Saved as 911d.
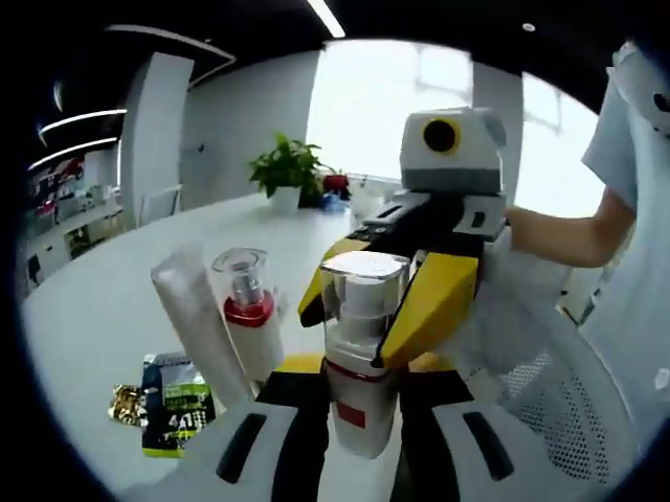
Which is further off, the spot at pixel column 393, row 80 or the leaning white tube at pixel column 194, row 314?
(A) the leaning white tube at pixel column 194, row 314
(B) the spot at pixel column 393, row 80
(B) the spot at pixel column 393, row 80
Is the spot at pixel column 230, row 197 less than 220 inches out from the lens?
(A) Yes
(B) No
(A) Yes
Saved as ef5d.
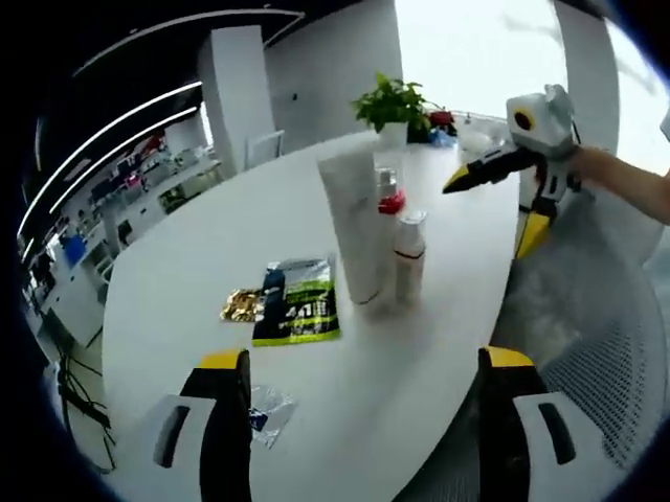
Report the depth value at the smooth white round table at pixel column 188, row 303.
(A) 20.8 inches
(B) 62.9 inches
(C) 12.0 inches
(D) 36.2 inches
(C) 12.0 inches
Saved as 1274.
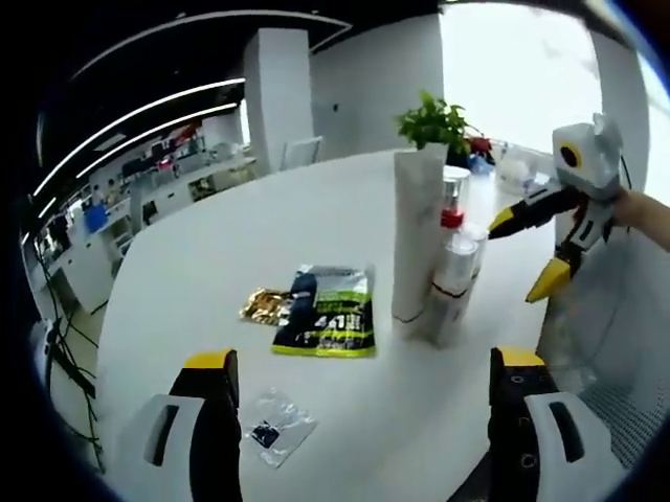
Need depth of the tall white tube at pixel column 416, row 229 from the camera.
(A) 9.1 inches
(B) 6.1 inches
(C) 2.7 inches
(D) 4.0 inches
(B) 6.1 inches
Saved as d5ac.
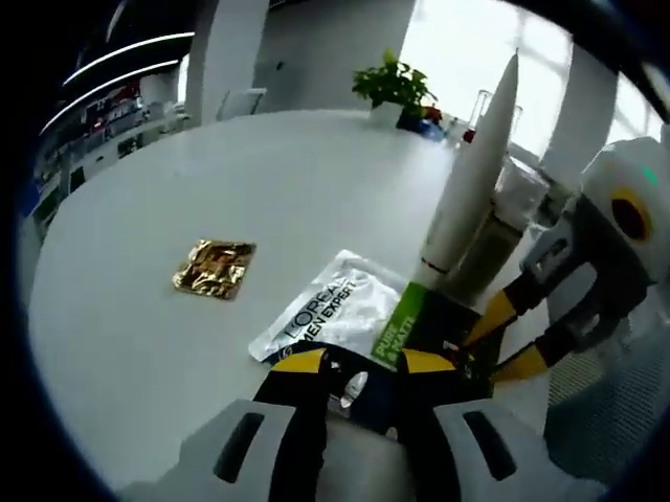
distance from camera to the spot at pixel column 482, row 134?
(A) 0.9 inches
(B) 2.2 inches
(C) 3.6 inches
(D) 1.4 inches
(C) 3.6 inches
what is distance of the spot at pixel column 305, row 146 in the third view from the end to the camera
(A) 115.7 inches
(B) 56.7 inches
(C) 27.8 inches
(A) 115.7 inches
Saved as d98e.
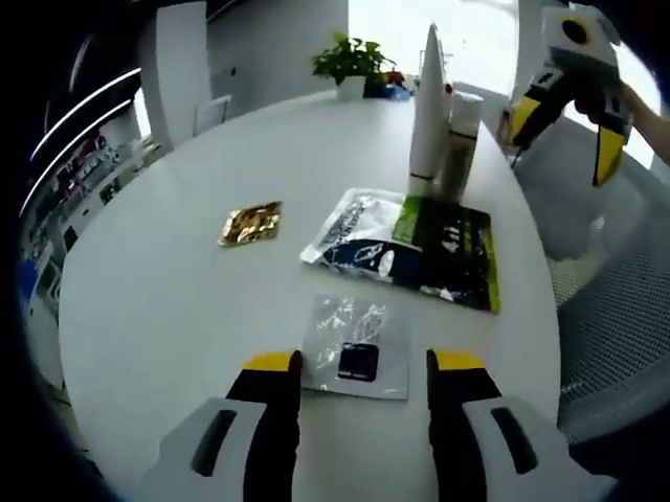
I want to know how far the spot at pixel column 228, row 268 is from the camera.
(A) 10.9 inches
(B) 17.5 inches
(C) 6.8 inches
(C) 6.8 inches
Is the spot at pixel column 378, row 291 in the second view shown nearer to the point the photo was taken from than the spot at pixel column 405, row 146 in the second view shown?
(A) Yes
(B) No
(A) Yes
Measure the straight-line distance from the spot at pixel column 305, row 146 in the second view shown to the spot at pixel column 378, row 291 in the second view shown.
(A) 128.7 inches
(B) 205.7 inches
(A) 128.7 inches
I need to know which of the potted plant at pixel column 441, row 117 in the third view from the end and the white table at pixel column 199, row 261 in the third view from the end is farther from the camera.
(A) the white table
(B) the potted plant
(B) the potted plant
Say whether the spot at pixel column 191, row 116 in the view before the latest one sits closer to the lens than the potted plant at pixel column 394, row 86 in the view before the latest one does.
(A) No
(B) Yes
(A) No
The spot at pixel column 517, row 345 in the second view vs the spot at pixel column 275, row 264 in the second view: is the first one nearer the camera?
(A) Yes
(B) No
(A) Yes
